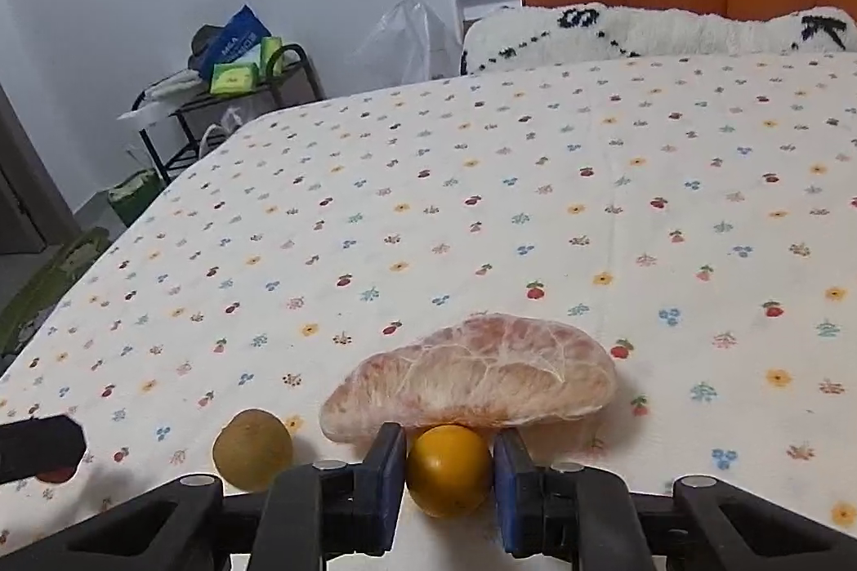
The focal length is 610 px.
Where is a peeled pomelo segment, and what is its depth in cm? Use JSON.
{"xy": [478, 376], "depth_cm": 17.6}
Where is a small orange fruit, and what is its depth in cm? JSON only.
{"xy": [449, 470], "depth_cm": 12.9}
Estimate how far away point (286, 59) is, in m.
1.706
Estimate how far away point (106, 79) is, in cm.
201.1
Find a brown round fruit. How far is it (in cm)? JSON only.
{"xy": [253, 449], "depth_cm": 18.0}
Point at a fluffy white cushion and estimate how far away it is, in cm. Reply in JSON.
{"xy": [666, 37], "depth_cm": 57.5}
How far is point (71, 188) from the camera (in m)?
2.323
